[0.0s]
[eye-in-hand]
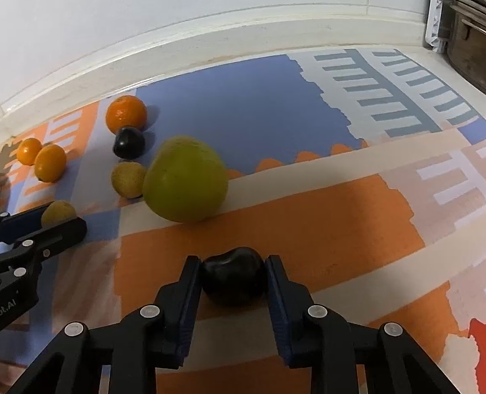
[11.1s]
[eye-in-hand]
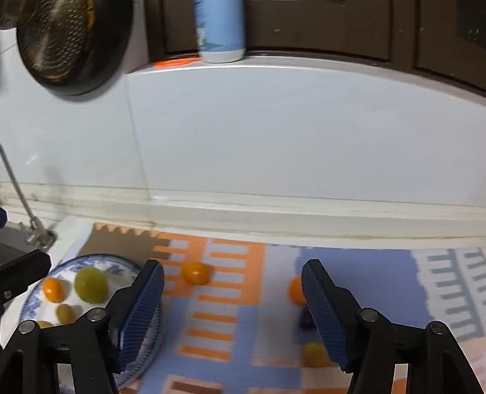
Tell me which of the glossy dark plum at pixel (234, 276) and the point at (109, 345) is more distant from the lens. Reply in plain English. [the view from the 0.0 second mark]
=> The farther one is the glossy dark plum at pixel (234, 276).
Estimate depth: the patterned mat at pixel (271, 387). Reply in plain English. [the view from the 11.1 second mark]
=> Approximately 207 millimetres.
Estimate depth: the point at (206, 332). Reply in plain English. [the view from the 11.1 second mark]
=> 262 millimetres from the camera.
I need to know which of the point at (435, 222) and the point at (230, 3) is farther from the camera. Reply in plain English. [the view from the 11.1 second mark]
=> The point at (435, 222), I'd say.
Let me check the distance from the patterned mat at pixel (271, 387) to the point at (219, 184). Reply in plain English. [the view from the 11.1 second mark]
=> Roughly 276 millimetres in a straight line.
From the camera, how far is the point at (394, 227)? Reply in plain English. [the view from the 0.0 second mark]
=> Estimated at 134 millimetres.
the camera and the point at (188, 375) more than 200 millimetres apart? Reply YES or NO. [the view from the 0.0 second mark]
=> NO
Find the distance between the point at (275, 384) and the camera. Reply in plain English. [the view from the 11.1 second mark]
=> I'd estimate 210 millimetres.
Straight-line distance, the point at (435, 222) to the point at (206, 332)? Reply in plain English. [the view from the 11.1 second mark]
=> Roughly 391 millimetres in a straight line.
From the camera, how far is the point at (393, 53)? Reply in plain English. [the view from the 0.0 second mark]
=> It's 275 millimetres away.
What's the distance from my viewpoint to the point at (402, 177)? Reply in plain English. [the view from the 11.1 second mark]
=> 328 millimetres.
